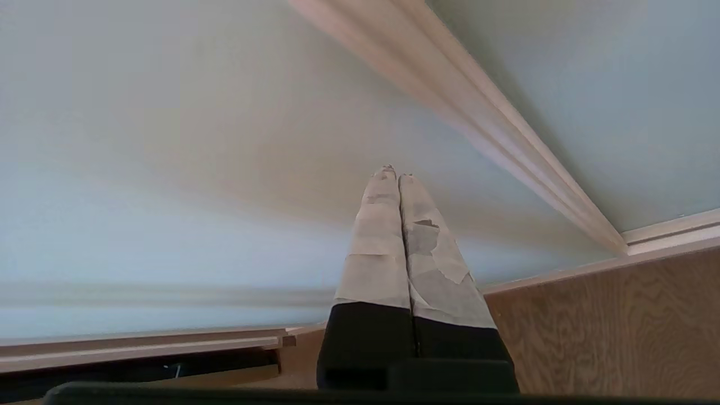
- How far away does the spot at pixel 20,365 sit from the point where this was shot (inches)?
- 30.2 in
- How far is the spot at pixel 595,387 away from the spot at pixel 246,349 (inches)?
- 42.9 in
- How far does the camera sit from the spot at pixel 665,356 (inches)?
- 26.5 in
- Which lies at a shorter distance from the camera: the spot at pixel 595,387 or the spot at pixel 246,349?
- The spot at pixel 595,387
